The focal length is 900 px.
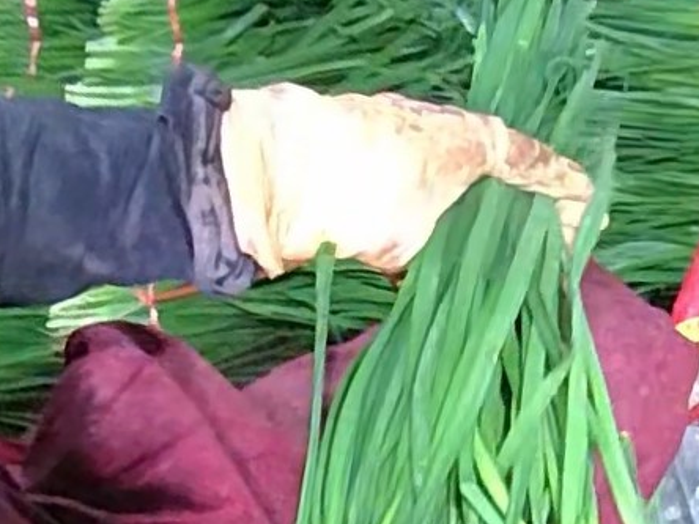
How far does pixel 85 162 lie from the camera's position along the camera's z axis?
1.150ft

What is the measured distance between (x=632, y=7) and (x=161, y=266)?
778 millimetres

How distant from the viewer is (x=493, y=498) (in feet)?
0.95

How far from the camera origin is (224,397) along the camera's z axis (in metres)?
0.42

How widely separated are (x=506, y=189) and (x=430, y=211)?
4.0cm

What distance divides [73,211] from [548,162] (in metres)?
0.19

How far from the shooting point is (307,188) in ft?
1.13

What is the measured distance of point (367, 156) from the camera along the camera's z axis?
35.2cm

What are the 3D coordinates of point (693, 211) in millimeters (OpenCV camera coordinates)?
(317, -48, 812)

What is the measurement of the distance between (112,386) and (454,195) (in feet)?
0.59

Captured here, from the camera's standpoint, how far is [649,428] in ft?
1.34

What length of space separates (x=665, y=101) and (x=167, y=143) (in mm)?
690

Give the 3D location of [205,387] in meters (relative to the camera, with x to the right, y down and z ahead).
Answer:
(-0.064, 0.059, 0.423)

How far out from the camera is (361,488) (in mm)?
322

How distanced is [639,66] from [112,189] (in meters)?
0.72

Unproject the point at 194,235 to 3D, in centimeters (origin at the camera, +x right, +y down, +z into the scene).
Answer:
(-5.4, -0.8, 34.7)

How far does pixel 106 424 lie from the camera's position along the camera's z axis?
0.42 meters

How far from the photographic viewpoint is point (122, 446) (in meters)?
0.42
